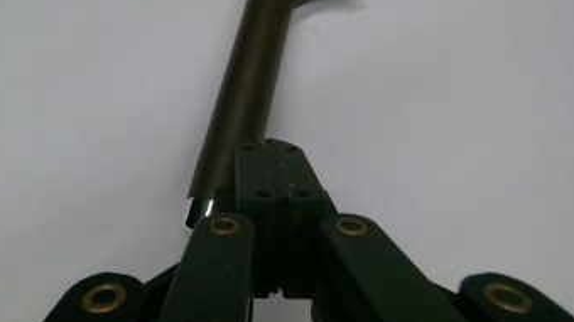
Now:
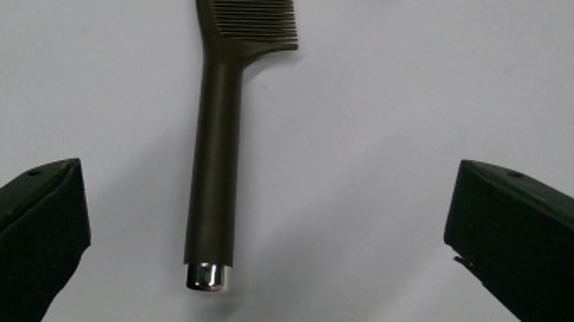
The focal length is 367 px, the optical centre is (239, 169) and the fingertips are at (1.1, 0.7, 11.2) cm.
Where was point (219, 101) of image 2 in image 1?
[262, 28]
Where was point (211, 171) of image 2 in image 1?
[240, 100]
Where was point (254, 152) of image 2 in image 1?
[292, 97]
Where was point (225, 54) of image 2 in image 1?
out of view
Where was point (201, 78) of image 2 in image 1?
[246, 3]
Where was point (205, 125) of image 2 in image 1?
[241, 50]
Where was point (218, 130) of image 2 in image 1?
[256, 58]
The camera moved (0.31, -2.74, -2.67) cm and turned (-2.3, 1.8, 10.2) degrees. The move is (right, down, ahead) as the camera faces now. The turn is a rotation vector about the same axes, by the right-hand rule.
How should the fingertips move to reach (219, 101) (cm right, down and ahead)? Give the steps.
In image 1: (262, 28)
Lens distortion: small
With the camera's turn undone = (262, 28) rotated by (2.3, -1.8, -10.2) degrees = (224, 10)
Shift in y = 10 − 101 = -91 px
Pixels from centre = 10 − 169 = -159 px
Depth = (focal length × move down − pixels from centre × move ahead) ÷ shift = (367 × (-2.74) − (-159) × (-2.67)) ÷ (-91) = (-1005.58 − 424.53) ÷ (-91) = -1430.11 ÷ (-91) = 15.7 cm
Right of the camera = (x − centre x) × depth ÷ focal length = (219 − 239) × 15.7 ÷ 367 = -0.9 cm
Down from the camera = (y − centre y) × depth ÷ focal length = (101 − 169) × 15.7 ÷ 367 = -2.9 cm
Offset = (right, down, depth) − fingertips = (-0.9, -2.9, 15.7) − (1.1, 0.7, 11.2) = (-2.0, -3.6, 4.5) cm
Between the fingers? no
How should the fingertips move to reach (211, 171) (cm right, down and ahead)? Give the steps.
In image 1: (240, 100)
Lens distortion: small
With the camera's turn undone = (240, 100) rotated by (2.3, -1.8, -10.2) degrees = (215, 87)
Shift in y = 87 − 171 = -84 px
Pixels from centre = 87 − 169 = -82 px
Depth = (focal length × move down − pixels from centre × move ahead) ÷ shift = (367 × (-2.74) − (-82) × (-2.67)) ÷ (-84) = (-1005.58 − 218.94) ÷ (-84) = -1224.52 ÷ (-84) = 14.6 cm
Right of the camera = (x − centre x) × depth ÷ focal length = (211 − 239) × 14.6 ÷ 367 = -1.1 cm
Down from the camera = (y − centre y) × depth ÷ focal length = (171 − 169) × 14.6 ÷ 367 = 0.1 cm
Offset = (right, down, depth) − fingertips = (-1.1, 0.1, 14.6) − (1.1, 0.7, 11.2) = (-2.2, -0.6, 3.4) cm
Between the fingers? no
